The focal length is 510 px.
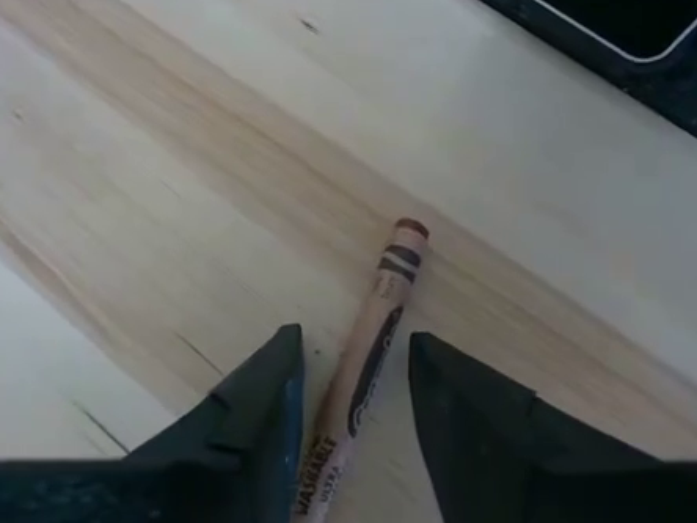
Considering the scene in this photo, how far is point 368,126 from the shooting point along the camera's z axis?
0.358 feet

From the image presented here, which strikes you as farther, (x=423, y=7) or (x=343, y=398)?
(x=423, y=7)

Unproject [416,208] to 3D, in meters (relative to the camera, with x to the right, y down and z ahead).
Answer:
(0.014, -0.011, 0.105)

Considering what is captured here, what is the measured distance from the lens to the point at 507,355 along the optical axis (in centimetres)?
10.0

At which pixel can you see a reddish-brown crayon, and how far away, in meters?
[375, 338], 0.093 meters

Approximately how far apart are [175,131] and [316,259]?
0.039 meters

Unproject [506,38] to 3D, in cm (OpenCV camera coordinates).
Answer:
(3.7, -5.3, 12.4)

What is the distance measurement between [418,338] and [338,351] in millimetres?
16

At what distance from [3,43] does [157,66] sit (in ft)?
0.105

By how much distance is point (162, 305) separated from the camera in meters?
0.091

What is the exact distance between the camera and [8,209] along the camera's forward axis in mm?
90

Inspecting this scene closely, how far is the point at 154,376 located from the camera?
0.086 m

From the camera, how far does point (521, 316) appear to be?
0.337 ft

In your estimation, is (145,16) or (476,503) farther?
(145,16)

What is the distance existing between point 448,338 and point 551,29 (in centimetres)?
8.2

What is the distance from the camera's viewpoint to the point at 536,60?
123mm

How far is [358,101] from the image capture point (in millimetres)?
111

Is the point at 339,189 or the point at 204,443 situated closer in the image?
the point at 204,443
